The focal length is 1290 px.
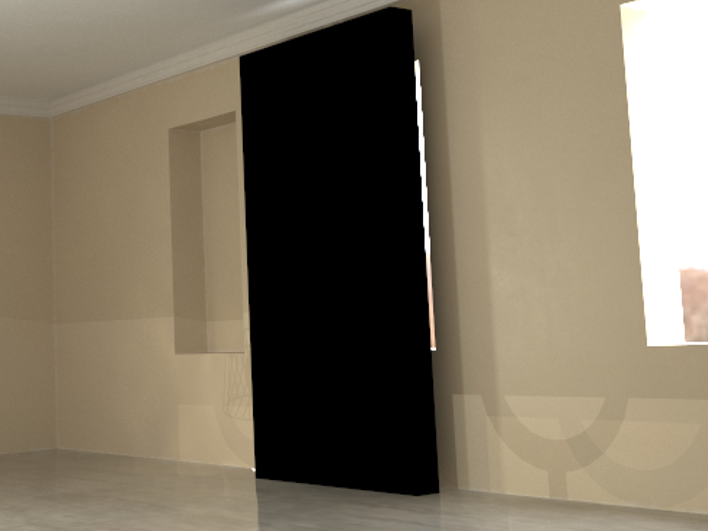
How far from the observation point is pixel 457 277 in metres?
5.80

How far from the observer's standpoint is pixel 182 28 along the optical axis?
6.84 metres

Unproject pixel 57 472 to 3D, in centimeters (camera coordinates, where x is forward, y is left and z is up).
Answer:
(715, 164, -114)

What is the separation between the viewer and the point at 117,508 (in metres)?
5.57

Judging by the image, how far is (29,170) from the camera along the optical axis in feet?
28.3

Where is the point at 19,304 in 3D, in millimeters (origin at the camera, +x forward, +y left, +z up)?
(8537, 2232, -263)

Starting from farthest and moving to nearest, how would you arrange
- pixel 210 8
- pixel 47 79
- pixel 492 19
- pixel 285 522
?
pixel 47 79
pixel 210 8
pixel 492 19
pixel 285 522

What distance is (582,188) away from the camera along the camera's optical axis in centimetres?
526

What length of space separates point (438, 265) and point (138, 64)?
2.77m

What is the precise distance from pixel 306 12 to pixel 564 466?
2.65 meters

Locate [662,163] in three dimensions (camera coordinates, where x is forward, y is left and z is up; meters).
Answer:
(5.19, -1.22, 0.41)

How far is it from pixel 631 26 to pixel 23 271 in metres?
4.88

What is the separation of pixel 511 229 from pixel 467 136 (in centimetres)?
49

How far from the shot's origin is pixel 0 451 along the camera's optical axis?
331 inches

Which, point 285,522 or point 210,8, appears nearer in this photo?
point 285,522

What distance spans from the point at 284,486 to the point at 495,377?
1189 mm

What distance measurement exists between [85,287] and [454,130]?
3.48m

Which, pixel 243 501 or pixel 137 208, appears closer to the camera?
pixel 243 501

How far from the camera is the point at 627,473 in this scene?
5.12 metres

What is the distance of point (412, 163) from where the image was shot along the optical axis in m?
5.74

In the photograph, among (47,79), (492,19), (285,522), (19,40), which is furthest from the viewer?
(47,79)

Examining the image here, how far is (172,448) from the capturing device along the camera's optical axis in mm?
7582
